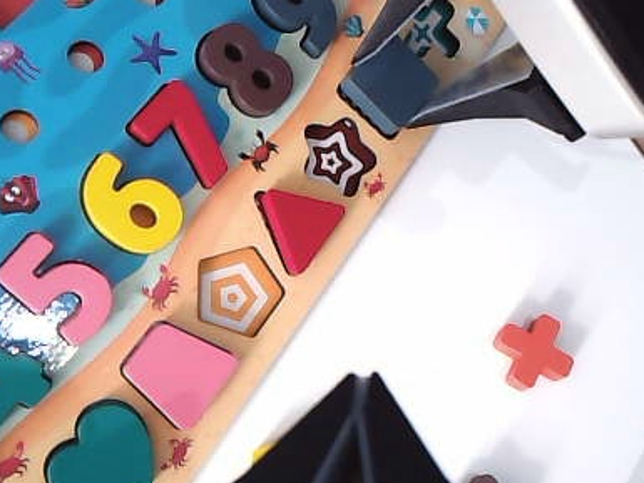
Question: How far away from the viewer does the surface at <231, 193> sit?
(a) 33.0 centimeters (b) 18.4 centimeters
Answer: (a) 33.0 centimeters

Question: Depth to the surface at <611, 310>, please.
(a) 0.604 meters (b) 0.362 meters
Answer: (b) 0.362 meters

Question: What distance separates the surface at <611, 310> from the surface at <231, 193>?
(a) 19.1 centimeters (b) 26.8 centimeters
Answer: (a) 19.1 centimeters

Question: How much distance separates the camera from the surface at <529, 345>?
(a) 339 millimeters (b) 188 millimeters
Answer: (a) 339 millimeters

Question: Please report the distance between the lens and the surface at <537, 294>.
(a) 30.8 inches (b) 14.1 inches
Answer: (b) 14.1 inches

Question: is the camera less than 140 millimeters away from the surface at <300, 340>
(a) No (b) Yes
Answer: (a) No

